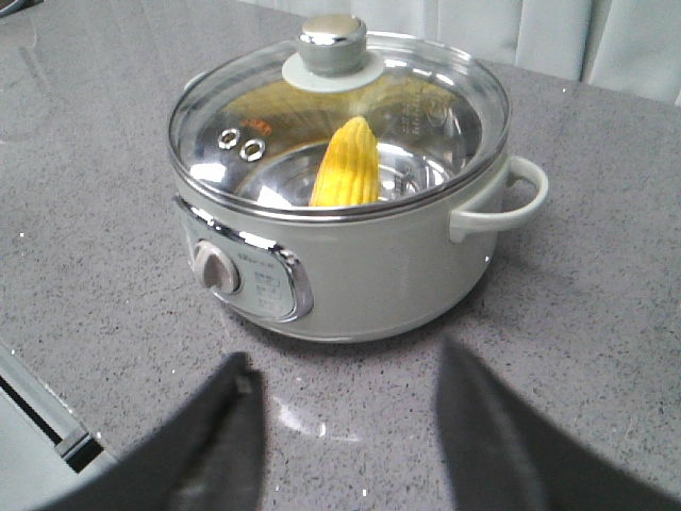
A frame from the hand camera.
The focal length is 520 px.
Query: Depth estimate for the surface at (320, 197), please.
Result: 375 millimeters
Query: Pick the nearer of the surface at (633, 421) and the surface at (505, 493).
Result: the surface at (505, 493)
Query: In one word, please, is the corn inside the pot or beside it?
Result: Inside
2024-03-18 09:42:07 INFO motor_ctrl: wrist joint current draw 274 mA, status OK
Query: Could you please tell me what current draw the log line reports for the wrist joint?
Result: 274 mA
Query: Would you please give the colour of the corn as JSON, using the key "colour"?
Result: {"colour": "yellow"}
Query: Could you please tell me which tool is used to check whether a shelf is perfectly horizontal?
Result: A spirit level
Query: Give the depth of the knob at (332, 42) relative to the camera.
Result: 324 millimeters
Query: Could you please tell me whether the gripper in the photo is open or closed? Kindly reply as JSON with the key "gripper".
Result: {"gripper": "open"}
